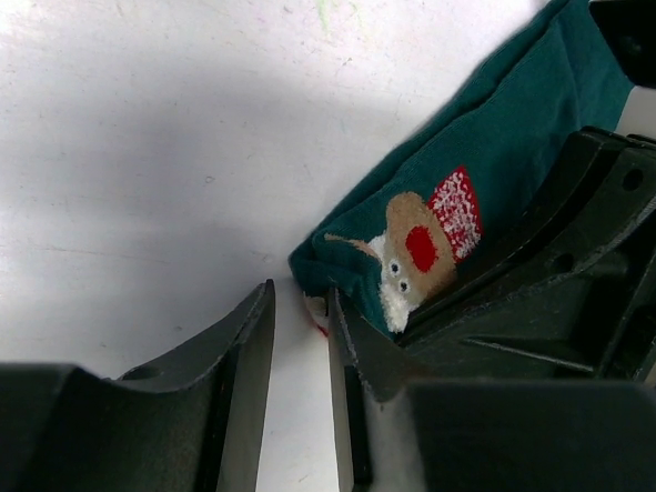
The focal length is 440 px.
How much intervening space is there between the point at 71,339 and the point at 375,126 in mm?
120

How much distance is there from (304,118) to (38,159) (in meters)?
0.08

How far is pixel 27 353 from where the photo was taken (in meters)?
0.12

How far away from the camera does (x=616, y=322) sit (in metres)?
0.15

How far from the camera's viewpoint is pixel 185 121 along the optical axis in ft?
0.40

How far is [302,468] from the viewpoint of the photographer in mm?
189

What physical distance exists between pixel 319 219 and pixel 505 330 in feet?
0.27

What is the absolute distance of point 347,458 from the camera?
7.2 cm

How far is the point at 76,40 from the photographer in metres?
0.10

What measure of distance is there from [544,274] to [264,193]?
0.326ft

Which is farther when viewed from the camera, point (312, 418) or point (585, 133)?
point (312, 418)

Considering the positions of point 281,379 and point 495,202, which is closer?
point 281,379

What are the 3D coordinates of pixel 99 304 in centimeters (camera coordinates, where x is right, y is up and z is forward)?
(-6.5, -1.7, 12.2)

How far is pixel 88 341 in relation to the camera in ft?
0.40

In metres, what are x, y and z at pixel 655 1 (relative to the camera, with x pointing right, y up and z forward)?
(0.103, 0.077, 0.137)

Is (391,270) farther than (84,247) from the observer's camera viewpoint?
Yes

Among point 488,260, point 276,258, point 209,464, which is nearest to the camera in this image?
point 209,464

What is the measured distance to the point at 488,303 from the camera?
0.520ft

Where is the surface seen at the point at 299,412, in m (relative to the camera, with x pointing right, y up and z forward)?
(-0.012, -0.068, 0.178)

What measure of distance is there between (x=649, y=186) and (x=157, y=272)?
0.15 meters

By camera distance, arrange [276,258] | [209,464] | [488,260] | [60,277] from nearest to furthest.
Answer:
[209,464] < [60,277] < [276,258] < [488,260]

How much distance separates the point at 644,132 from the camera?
274mm

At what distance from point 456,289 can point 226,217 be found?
0.308 feet
